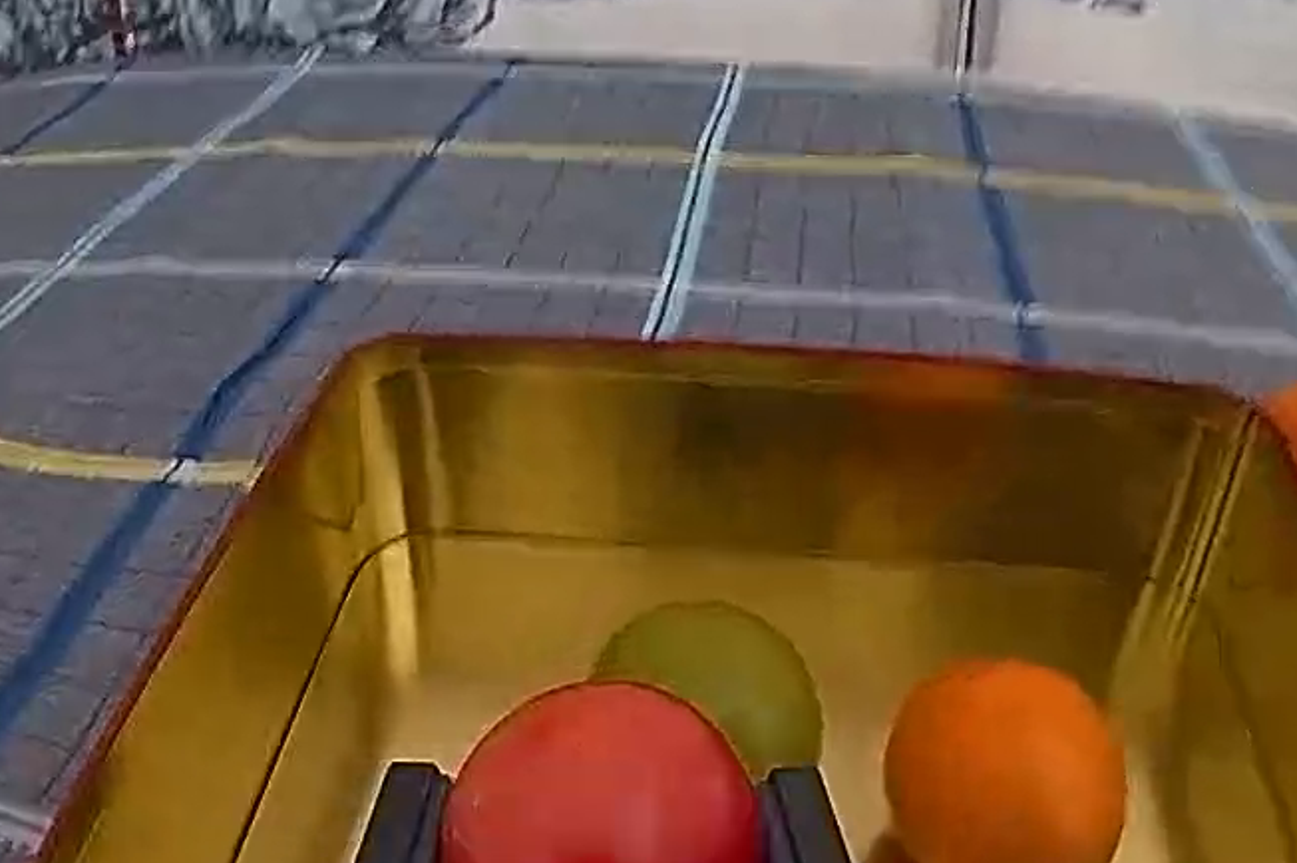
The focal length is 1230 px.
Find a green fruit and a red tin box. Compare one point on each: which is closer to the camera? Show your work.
Green fruit: at (737, 667), depth ≈ 17.4 cm
Red tin box: at (418, 494), depth ≈ 23.9 cm
Comparison: 17.4 < 23.9
Closer: green fruit
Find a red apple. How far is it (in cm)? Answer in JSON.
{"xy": [601, 846], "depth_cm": 9.7}
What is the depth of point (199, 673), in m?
0.165
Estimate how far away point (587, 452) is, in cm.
23.2
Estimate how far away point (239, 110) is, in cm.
50.2
